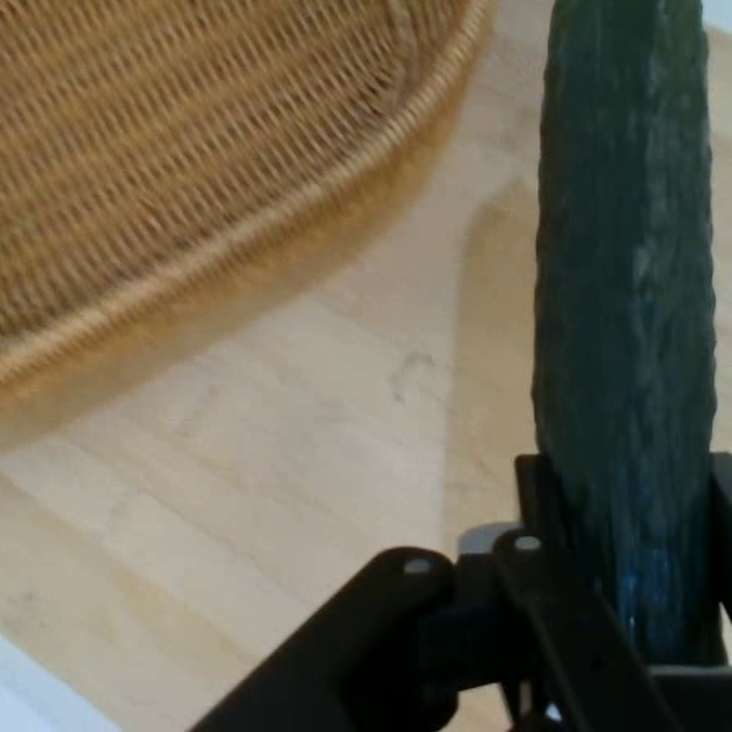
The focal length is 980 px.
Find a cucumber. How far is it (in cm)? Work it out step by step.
Position in the image: (625, 398)
Opposite edges: (536, 309), (712, 304)
Apparent span = √((712 − 536)² + (309 − 304)²) = 176 px
Actual span ≈ 3.1 cm
Depth = focal length × actual span / apparent span = 980 × 3.1 / 176 = 17.3 cm
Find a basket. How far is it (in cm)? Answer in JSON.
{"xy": [168, 111], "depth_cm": 42.1}
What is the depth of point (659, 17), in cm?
18.0
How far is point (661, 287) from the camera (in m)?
0.168
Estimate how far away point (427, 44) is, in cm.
40.9
